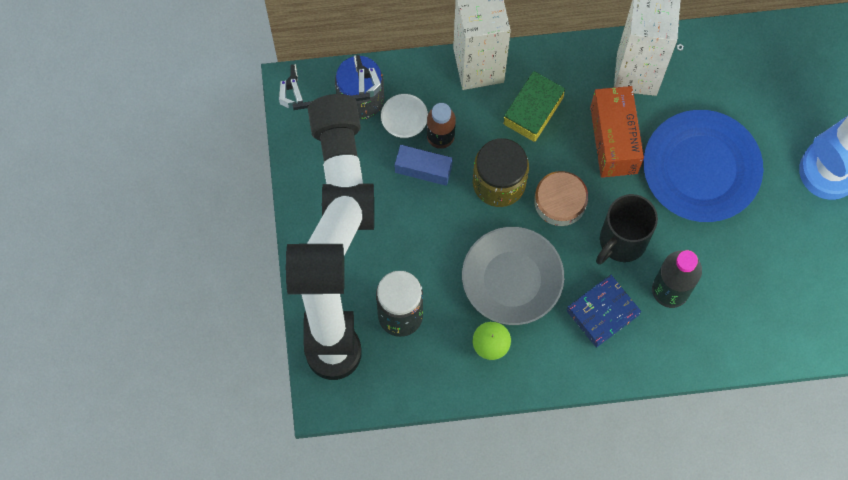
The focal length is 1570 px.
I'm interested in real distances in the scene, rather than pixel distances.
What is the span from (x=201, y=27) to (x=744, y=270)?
1.548m

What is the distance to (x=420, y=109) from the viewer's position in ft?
8.474

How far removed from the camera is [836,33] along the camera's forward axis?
2.639 metres

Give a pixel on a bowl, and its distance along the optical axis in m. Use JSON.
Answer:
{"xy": [404, 115], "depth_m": 2.589}

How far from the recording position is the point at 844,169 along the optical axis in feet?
7.912

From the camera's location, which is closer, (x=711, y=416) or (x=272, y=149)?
(x=272, y=149)

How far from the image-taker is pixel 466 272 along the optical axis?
2.490 m

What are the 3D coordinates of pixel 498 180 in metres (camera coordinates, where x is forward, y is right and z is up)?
(2.454, 0.117, 0.093)

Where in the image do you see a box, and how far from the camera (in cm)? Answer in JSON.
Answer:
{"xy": [647, 45], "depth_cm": 242.5}

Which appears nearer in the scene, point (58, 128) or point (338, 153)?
point (338, 153)

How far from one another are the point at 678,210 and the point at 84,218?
1.453 meters

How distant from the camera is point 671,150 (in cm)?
257.1

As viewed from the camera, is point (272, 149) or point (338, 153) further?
point (272, 149)

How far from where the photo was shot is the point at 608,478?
10.660 ft

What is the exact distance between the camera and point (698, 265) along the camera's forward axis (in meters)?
2.382

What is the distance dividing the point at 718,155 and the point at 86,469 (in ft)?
4.918

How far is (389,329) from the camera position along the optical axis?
8.030 feet

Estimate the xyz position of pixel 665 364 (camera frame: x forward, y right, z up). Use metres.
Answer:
(2.469, 0.380, -0.196)

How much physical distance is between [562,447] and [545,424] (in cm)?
5.9
